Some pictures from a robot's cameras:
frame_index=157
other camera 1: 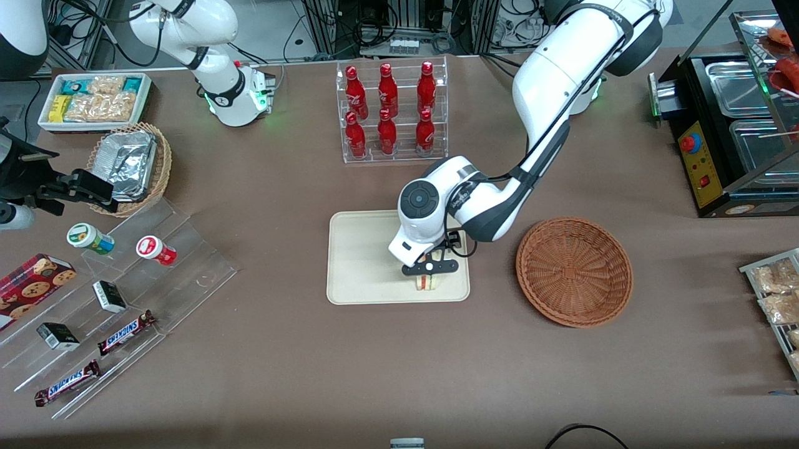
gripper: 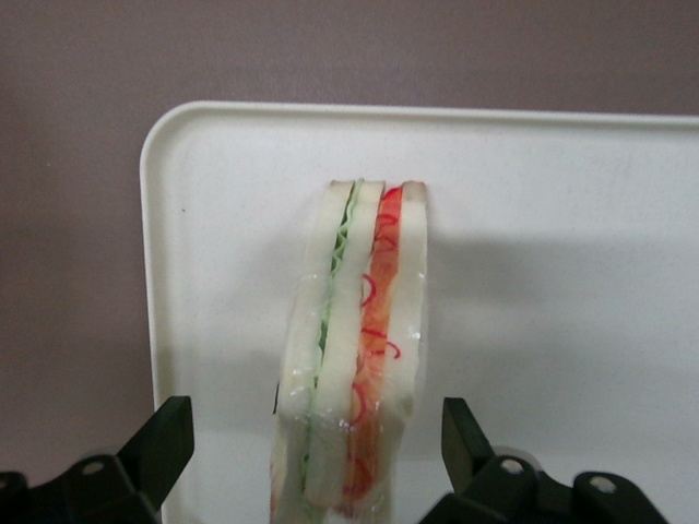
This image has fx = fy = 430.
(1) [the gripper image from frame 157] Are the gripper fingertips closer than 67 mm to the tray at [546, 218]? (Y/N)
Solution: N
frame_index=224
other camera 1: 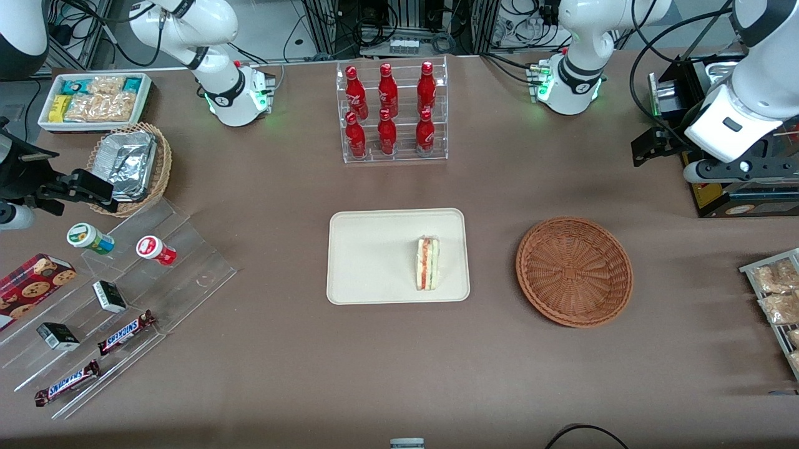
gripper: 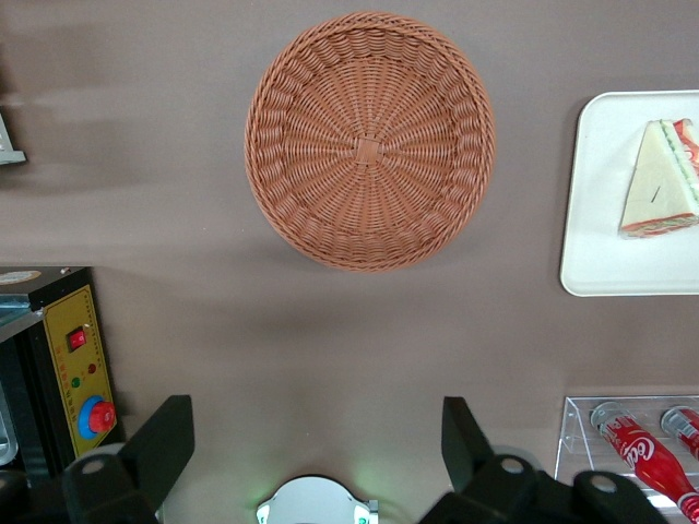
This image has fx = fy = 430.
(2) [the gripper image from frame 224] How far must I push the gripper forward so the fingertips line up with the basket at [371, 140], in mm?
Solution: ~395 mm
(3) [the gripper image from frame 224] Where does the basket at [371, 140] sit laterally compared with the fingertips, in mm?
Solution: 39 mm right
